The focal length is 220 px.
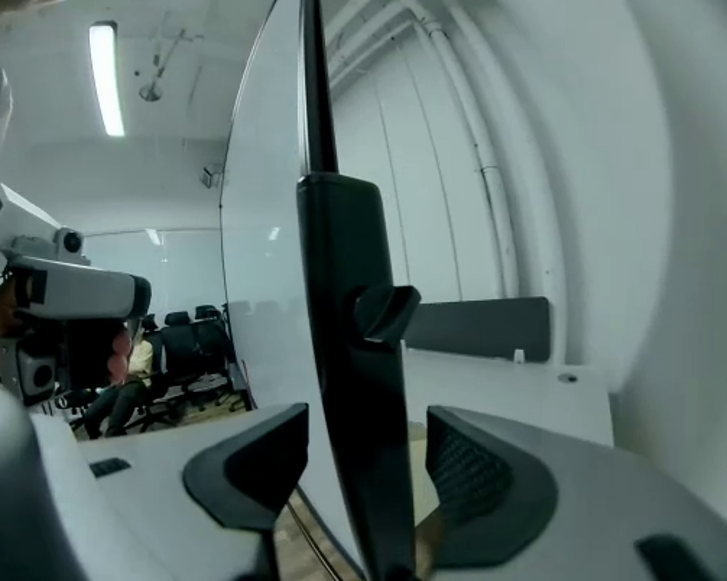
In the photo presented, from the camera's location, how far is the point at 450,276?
0.98 m

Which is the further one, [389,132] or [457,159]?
[389,132]

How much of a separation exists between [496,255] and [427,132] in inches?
28.00

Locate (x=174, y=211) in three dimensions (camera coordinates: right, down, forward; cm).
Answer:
(-269.6, -116.6, 244.6)

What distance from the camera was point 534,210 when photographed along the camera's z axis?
2.143ft

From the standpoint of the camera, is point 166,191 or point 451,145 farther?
point 166,191

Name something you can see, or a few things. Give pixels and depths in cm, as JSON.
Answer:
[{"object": "black post", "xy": [356, 372], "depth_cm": 8.0}]

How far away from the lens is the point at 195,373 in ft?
6.97

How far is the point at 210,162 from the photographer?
8.843 feet

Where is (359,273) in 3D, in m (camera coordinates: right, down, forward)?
(-0.002, -0.006, 0.082)

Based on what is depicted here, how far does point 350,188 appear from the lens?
84 mm

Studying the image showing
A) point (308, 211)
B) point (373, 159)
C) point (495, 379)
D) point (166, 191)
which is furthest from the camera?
point (166, 191)

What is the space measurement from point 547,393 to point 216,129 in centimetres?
394.5

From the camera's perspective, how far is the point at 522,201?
68.5 centimetres

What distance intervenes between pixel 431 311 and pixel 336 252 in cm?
98.6

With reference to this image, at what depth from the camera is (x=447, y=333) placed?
37.07 inches

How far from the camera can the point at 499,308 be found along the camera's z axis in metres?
0.75

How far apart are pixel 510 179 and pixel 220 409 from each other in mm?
2993
